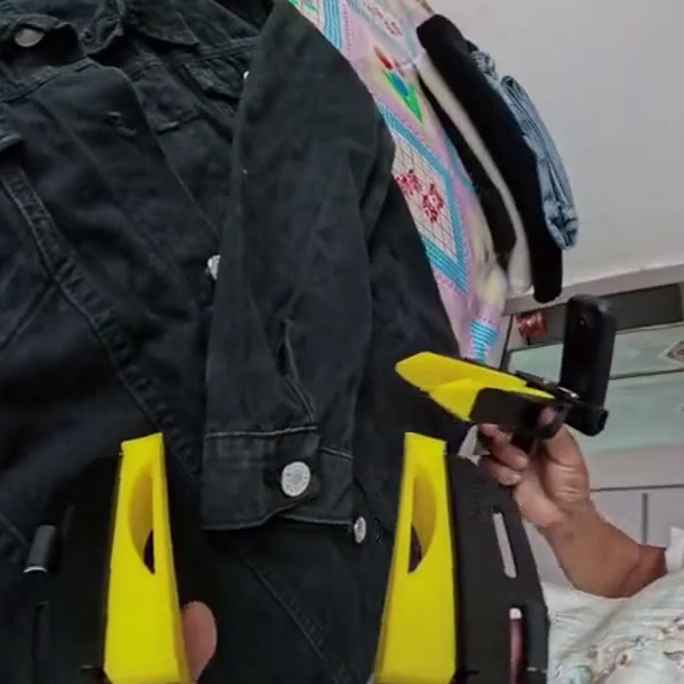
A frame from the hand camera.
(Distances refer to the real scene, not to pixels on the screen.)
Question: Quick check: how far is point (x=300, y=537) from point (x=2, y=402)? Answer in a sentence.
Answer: It's about 17.9 centimetres.

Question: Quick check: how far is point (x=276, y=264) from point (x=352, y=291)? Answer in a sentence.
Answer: It's about 6.0 centimetres.

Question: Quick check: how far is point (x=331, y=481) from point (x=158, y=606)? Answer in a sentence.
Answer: It's about 16.9 centimetres.

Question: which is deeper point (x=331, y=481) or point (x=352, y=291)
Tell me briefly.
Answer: Looks like point (x=352, y=291).

